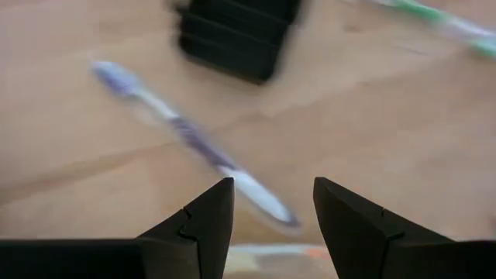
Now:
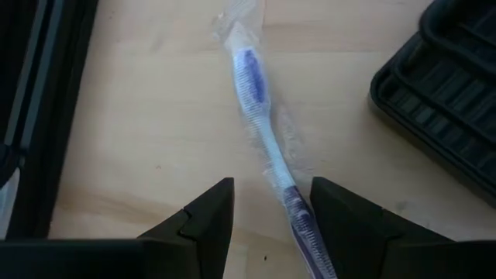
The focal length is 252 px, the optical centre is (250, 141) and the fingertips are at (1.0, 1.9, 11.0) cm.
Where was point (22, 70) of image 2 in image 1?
out of view
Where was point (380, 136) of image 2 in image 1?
[195, 71]
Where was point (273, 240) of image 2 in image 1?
[158, 147]
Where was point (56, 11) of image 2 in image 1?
out of view
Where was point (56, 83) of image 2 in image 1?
out of view
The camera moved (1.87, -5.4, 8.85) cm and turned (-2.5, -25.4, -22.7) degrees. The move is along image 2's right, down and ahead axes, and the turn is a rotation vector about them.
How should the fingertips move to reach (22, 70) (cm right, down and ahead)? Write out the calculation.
In image 1: out of view, so can't triangulate
Depth by eye ≈ 12.8 cm
Right of the camera ≈ -11.7 cm
Down from the camera ≈ -3.7 cm
Offset = (right, down, depth) - fingertips = (-11.7, -3.7, 12.8) - (1.0, 1.9, 11.0) = (-12.7, -5.6, 1.8) cm
Between the fingers? no
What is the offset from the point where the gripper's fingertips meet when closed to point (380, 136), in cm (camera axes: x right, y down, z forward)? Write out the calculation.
In image 1: (195, 71)
Lens distortion: small
Without the rotation = (195, 71) rotated by (2.5, 25.4, 22.7) degrees = (341, 63)
Disparity in y = 63 - 136 = -73 px
Pixels from centre = 63 - 141 = -78 px
Depth = (focal length · move down - pixels from centre · move ahead) / disparity = (252 · (-5.4) - (-78) · 8.85) / (-73) = (-1360.8 - (-690.3)) / (-73) = -670.5 / (-73) = 9.2 cm
Right of the camera = (x - centre x) · depth / focal length = (380 - 250) · 9.2 / 252 = 4.7 cm
Down from the camera = (y - centre y) · depth / focal length = (136 - 141) · 9.2 / 252 = -0.2 cm
Offset = (right, down, depth) - fingertips = (4.7, -0.2, 9.2) - (1.0, 1.9, 11.0) = (3.7, -2.1, -1.8) cm
Between the fingers? no
